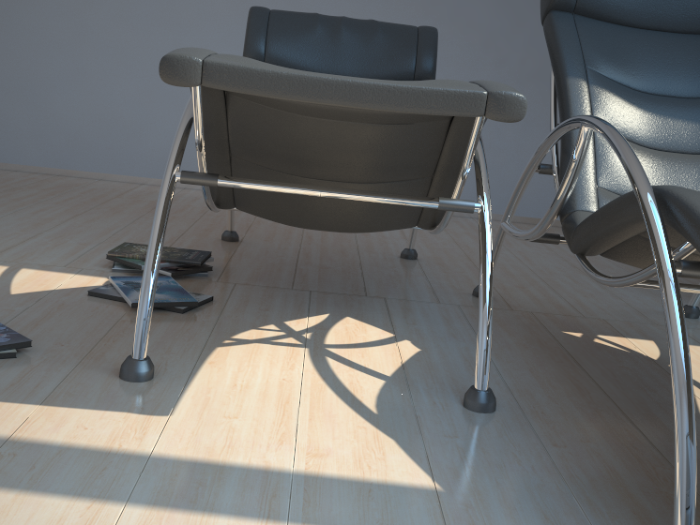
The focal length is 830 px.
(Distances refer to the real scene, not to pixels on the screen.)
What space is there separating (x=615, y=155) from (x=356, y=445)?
1.18 m

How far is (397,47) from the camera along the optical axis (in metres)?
3.11

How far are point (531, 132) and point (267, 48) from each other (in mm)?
2385

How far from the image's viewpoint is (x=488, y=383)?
6.12ft

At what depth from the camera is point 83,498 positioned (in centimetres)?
130

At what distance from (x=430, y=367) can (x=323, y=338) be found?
316mm

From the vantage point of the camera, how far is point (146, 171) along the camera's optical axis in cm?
499

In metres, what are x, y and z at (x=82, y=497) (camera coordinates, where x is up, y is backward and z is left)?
(-0.36, -1.30, 0.41)

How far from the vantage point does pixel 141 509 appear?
1.29 metres

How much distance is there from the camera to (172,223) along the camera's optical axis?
149 inches

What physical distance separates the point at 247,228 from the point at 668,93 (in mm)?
2040

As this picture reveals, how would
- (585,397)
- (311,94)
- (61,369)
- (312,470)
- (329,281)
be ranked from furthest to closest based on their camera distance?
(329,281)
(585,397)
(61,369)
(312,470)
(311,94)

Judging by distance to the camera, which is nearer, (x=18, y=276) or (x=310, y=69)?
(x=18, y=276)

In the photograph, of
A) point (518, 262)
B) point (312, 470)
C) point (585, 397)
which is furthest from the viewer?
point (518, 262)

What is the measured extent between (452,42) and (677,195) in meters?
3.56

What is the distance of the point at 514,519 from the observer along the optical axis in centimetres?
137

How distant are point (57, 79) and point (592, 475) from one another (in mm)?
4211

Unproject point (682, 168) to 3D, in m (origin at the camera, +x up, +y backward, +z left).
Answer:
(0.27, -2.32, -0.94)

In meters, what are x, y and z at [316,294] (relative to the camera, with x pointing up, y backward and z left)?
(-0.11, -2.74, 0.11)

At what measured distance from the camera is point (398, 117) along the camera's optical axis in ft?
6.16

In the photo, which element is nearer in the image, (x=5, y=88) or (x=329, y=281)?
(x=329, y=281)

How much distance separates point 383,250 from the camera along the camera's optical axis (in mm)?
3665

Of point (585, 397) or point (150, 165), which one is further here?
point (150, 165)
